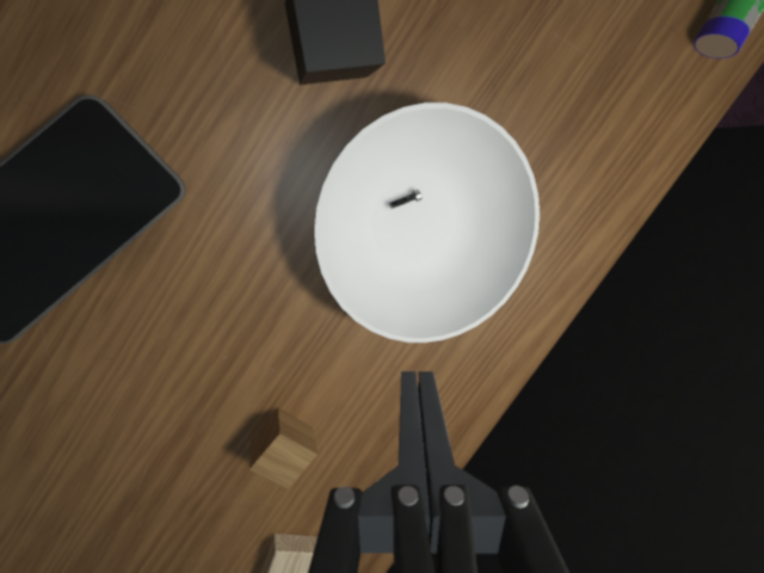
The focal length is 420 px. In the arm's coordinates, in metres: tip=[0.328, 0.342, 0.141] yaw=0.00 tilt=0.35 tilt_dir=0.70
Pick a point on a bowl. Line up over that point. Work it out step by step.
Bowl: at (435, 238)
Spot straight below the gripper: (337, 271)
Gap right in the picture: about 0.084 m
Gap up in the picture: about 0.014 m
Picture right, in the arm's axes = (cos(yaw), sin(yaw)) = (cos(0.00), sin(0.00)) = (1.000, 0.000)
Picture up, in the arm's axes = (-sin(yaw), cos(yaw)) = (0.000, 1.000)
Move = gap right * picture right + gap up * picture up = 0.084 * (1.000, 0.000) + 0.014 * (0.000, 1.000) = (0.084, 0.014) m
Target = tip + move = (0.328, 0.342) + (0.084, 0.014) = (0.412, 0.356) m
Length of the move = sqrt(0.084^2 + 0.014^2) = 0.085 m
Lined up before the move (within 0.02 m)? 0.085 >= 0.02, so no
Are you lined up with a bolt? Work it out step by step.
Bolt: at (406, 199)
Spot straight below the gripper: (337, 271)
Gap right in the picture: about 0.057 m
Gap up in the picture: about 0.046 m
Picture right, in the arm's axes = (cos(yaw), sin(yaw)) = (cos(0.00), sin(0.00)) = (1.000, 0.000)
Picture up, in the arm's axes = (-sin(yaw), cos(yaw)) = (0.000, 1.000)
Move = gap right * picture right + gap up * picture up = 0.057 * (1.000, 0.000) + 0.046 * (0.000, 1.000) = (0.057, 0.046) m
Target = tip + move = (0.328, 0.342) + (0.057, 0.046) = (0.385, 0.388) m
Length of the move = sqrt(0.057^2 + 0.046^2) = 0.073 m
Lined up (within 0.02 m)? 0.073 >= 0.02, so no
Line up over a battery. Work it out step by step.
Battery: at (727, 28)
Spot straight below the gripper: (337, 271)
Gap right in the picture: about 0.313 m
Gap up in the picture: about 0.170 m
Picture right, in the arm's axes = (cos(yaw), sin(yaw)) = (cos(0.00), sin(0.00)) = (1.000, 0.000)
Picture up, in the arm's axes = (-sin(yaw), cos(yaw)) = (0.000, 1.000)
Move = gap right * picture right + gap up * picture up = 0.313 * (1.000, 0.000) + 0.170 * (0.000, 1.000) = (0.313, 0.170) m
Target = tip + move = (0.328, 0.342) + (0.313, 0.170) = (0.641, 0.512) m
Length of the move = sqrt(0.313^2 + 0.170^2) = 0.356 m
Lined up before the move (within 0.02 m)? 0.356 >= 0.02, so no
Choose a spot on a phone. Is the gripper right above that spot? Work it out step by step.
Phone: at (73, 207)
Spot straight below the gripper: (337, 271)
Gap right in the picture: about -0.161 m
Gap up in the picture: about 0.048 m
Picture right, in the arm's axes = (cos(yaw), sin(yaw)) = (cos(0.00), sin(0.00)) = (1.000, 0.000)
Picture up, in the arm's axes = (-sin(yaw), cos(yaw)) = (0.000, 1.000)
Move = gap right * picture right + gap up * picture up = -0.161 * (1.000, 0.000) + 0.048 * (0.000, 1.000) = (-0.161, 0.048) m
Target = tip + move = (0.328, 0.342) + (-0.161, 0.048) = (0.167, 0.390) m
Length of the move = sqrt((-0.161)^2 + 0.048^2) = 0.168 m
Lined up (within 0.02 m)? 0.168 >= 0.02, so no
